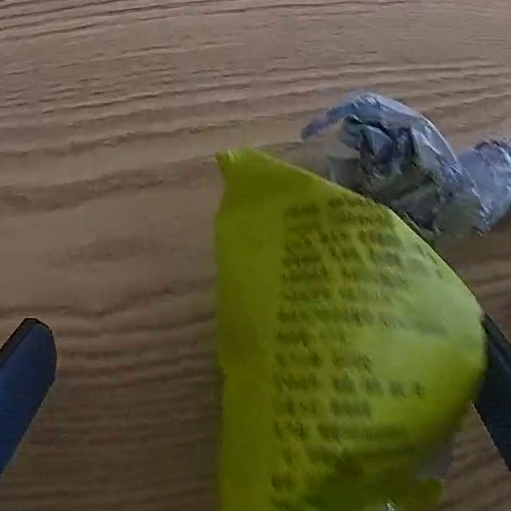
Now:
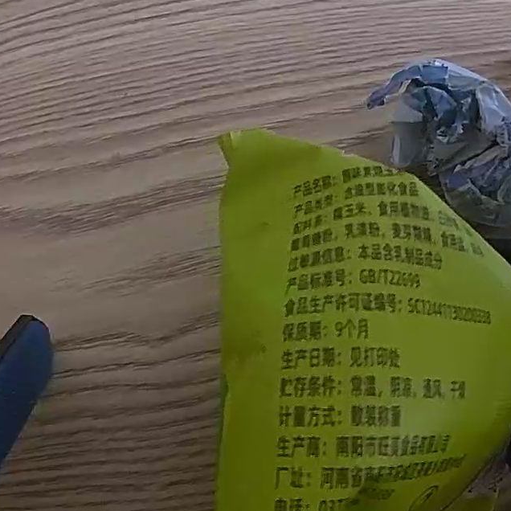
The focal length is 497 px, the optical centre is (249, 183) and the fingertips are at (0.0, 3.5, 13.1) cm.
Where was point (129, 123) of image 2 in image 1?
[91, 112]
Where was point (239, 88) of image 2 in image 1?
[192, 87]
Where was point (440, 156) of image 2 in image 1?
[377, 188]
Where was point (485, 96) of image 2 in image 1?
[420, 133]
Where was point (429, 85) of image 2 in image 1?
[364, 124]
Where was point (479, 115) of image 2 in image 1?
[414, 151]
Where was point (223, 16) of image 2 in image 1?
[189, 14]
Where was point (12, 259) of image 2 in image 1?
out of view
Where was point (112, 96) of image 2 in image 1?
[77, 85]
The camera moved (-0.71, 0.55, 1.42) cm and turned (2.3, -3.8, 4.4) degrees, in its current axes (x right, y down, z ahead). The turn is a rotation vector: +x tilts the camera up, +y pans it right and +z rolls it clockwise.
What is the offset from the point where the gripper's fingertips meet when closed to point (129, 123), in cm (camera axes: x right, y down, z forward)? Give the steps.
In image 1: (91, 112)
Lens distortion: small
With the camera's turn undone = (91, 112) rotated by (-2.3, 3.8, -4.4) degrees = (123, 144)
Parallax in y = 144 - 123 = 21 px
Pixels from centre = 144 - 183 = -39 px
Depth = (focal length * move down - pixels from centre * move ahead) / parallax = (497 * 0.55 - (-39) * 1.42) / 21 = (273.35 - (-55.38)) / 21 = 328.73 / 21 = 15.7 cm
Right of the camera = (x - centre x) * depth / focal length = (129 - 249) * 15.7 / 497 = -3.8 cm
Down from the camera = (y - centre y) * depth / focal length = (123 - 183) * 15.7 / 497 = -1.9 cm
From the fingertips = (right, down, depth) - fingertips = (-3.8, -1.9, 15.7) - (0.0, 3.5, 13.1) = (-3.8, -5.4, 2.6) cm
Would the fingertips close on that exact spot? no
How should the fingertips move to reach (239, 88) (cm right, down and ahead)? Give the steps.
In image 1: (192, 87)
Lens distortion: small
With the camera's turn undone = (192, 87) rotated by (-2.3, 3.8, -4.4) degrees = (219, 111)
Parallax in y = 111 - 88 = 23 px
Pixels from centre = 111 - 183 = -72 px
Depth = (focal length * move down - pixels from centre * move ahead) / parallax = (497 * 0.55 - (-72) * 1.42) / 23 = (273.35 - (-102.24)) / 23 = 375.59 / 23 = 16.3 cm
Right of the camera = (x - centre x) * depth / focal length = (239 - 249) * 16.3 / 497 = -0.3 cm
Down from the camera = (y - centre y) * depth / focal length = (88 - 183) * 16.3 / 497 = -3.1 cm
From the fingertips = (right, down, depth) - fingertips = (-0.3, -3.1, 16.3) - (0.0, 3.5, 13.1) = (-0.3, -6.6, 3.2) cm
Would the fingertips close on that exact spot? no
